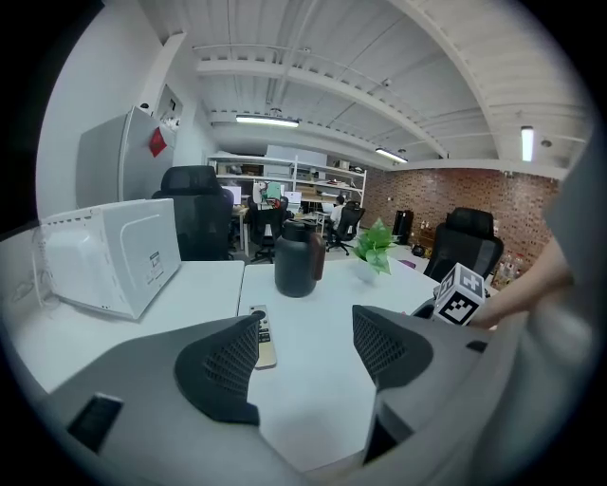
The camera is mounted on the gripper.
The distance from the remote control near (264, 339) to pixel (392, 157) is 4.53 m.
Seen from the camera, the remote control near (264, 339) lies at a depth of 0.24 m.
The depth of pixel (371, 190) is 5.24 m.
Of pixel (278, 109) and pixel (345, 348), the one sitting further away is pixel (278, 109).
